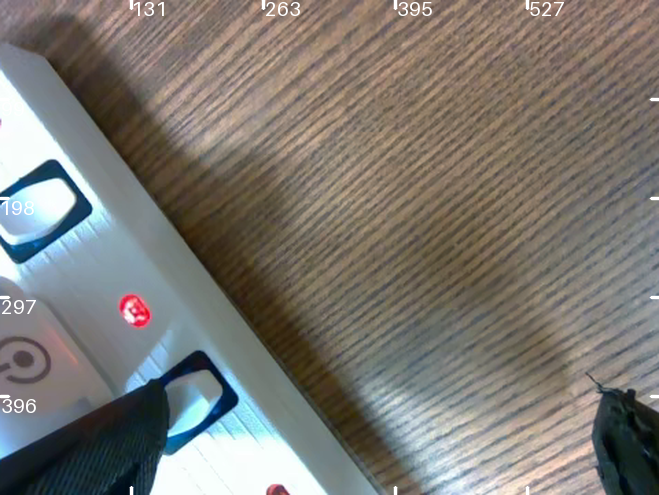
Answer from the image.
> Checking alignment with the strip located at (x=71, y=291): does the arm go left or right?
left
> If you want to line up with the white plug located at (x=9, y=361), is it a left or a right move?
left
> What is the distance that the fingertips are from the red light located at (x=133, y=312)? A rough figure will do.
6 cm
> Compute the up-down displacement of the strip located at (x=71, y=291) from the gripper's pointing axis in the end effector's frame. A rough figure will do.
2 cm up
